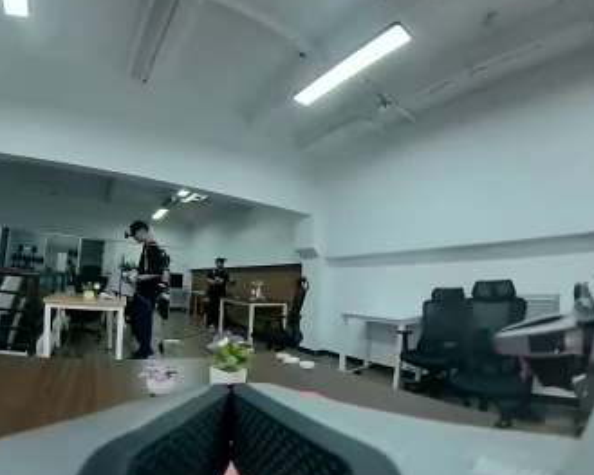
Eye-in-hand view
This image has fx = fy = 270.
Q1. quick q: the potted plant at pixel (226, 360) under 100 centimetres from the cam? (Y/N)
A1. Y

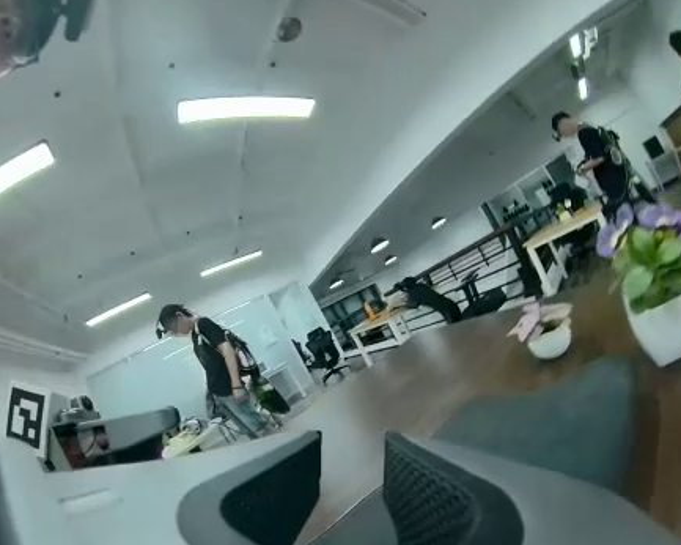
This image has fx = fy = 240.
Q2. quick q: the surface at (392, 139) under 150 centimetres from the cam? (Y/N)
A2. N

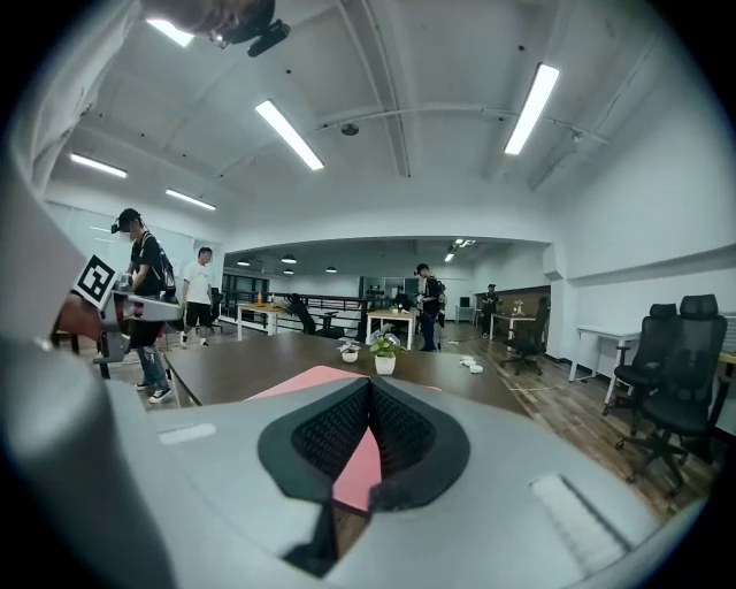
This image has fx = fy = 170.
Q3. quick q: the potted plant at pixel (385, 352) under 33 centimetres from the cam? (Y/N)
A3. N

